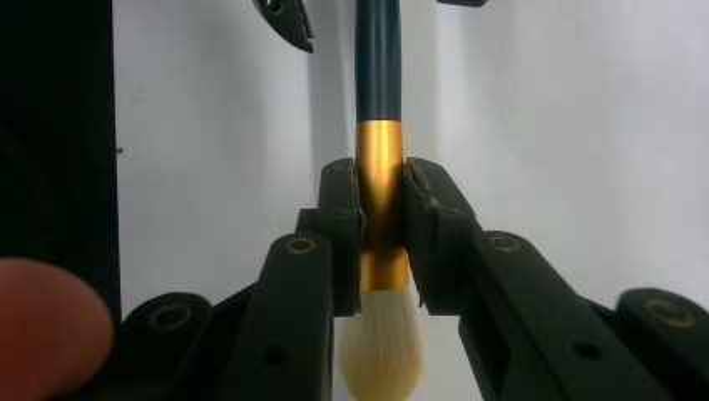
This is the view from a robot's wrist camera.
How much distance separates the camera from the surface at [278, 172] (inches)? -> 5.4 in from the camera.
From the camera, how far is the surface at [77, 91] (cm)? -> Looks like 13.6 cm.
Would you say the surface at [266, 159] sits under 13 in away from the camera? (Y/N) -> Y
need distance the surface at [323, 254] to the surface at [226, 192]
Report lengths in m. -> About 0.084 m, straight-line.
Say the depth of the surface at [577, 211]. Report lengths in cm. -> The depth is 14.4 cm.
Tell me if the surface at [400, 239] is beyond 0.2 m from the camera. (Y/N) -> N
